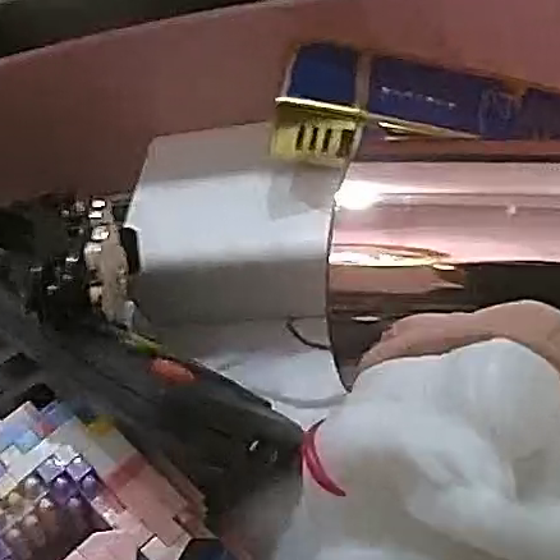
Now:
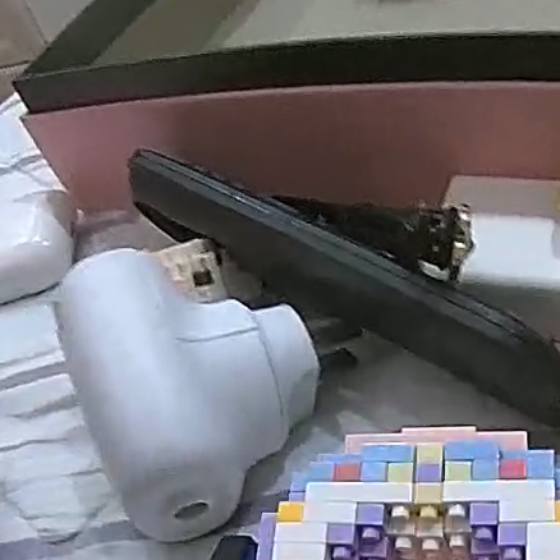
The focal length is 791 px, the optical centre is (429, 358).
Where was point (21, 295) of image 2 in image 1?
out of view
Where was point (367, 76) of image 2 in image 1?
[36, 38]
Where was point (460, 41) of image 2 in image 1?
out of view
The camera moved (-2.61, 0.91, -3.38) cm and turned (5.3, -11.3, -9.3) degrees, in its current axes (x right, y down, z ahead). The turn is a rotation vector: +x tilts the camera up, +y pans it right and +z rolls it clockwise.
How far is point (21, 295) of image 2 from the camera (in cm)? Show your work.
Same point in image 1: out of view, so can't triangulate
Depth ≈ 25.0 cm
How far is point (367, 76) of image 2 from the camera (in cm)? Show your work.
Same point in image 1: (36, 38)
Lens distortion: too large to triangulate
Depth ≈ 19.5 cm
